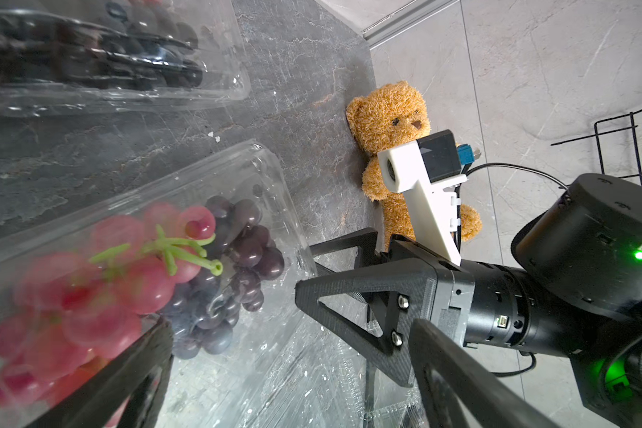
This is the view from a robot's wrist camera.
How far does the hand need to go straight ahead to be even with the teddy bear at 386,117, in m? The teddy bear at 386,117 is 0.345 m ahead.
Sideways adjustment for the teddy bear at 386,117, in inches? Something like 6.0 in right.
